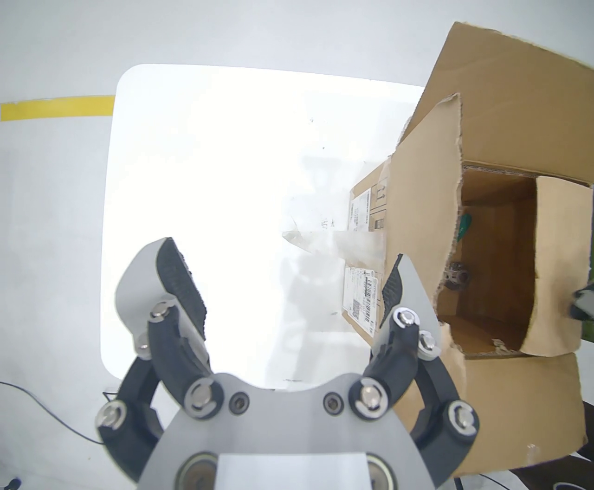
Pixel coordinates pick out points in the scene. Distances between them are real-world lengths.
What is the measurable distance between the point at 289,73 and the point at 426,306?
0.475 meters

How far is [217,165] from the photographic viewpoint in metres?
0.399

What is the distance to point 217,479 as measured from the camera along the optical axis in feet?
0.143

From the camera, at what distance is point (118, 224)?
391 mm

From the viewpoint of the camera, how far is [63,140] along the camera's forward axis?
3.203ft

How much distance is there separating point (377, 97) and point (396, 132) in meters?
0.075

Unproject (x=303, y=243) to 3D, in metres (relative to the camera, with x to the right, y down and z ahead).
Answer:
(0.025, -0.006, 0.407)

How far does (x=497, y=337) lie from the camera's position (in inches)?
11.66

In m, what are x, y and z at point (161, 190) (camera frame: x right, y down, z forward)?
(-0.232, -0.102, 0.394)

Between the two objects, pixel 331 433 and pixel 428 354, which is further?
pixel 428 354

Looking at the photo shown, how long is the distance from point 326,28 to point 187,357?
4.751 ft

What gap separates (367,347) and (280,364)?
168 mm

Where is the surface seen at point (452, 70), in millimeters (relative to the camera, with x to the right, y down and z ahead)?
(144, -156, 181)

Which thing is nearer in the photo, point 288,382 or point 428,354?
point 428,354

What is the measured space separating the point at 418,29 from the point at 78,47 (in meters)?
1.703

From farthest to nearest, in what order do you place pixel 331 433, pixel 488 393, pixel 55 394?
pixel 55 394, pixel 488 393, pixel 331 433

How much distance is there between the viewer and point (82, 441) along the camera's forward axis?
95.5 cm

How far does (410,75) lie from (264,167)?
112.8cm

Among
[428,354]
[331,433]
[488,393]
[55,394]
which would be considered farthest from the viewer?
[55,394]

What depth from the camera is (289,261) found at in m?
0.407

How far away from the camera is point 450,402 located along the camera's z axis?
0.067 m

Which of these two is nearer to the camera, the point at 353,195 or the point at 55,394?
the point at 353,195

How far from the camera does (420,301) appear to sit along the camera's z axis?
0.090 metres
